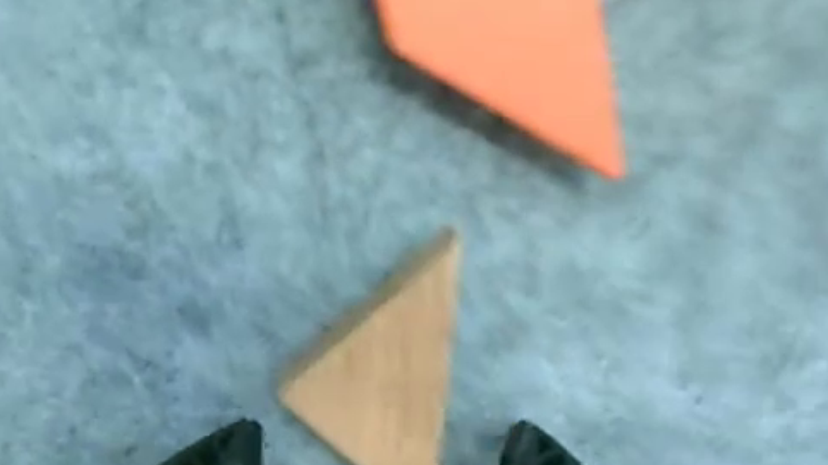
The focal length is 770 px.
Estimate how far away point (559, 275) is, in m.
0.115
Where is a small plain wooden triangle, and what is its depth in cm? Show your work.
Pixel: (385, 385)
Opposite edges: (293, 362), (448, 379)
Apparent size = sqrt((448 - 293)^2 + (379 - 362)^2) = 156 px
True size: about 2.3 cm
Distance = focal length * true size / apparent size = 770 * 2.3 / 156 = 11.4 cm
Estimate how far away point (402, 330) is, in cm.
10.8
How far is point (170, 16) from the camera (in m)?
0.102
